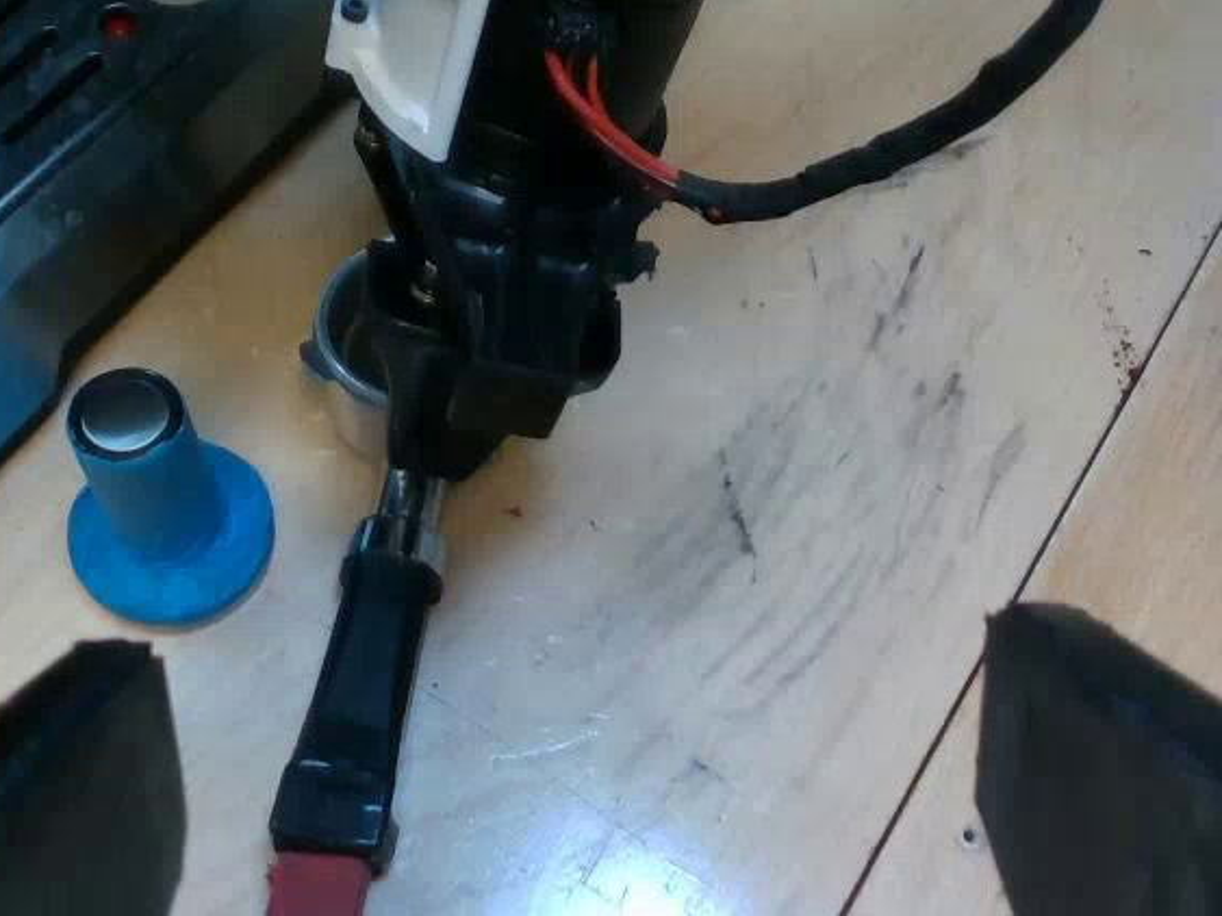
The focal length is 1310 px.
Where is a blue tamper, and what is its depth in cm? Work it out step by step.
Location: (172, 526)
Opposite edges: (79, 497), (268, 497)
Span in pixels = 268 - 79 = 189 px
Physical span: about 4.7 cm
Depth = focal length * physical span / span in pixels = 1310 * 4.7 / 189 = 32.6 cm
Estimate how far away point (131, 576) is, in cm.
32.5
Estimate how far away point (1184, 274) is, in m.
0.413
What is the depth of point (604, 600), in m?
0.347
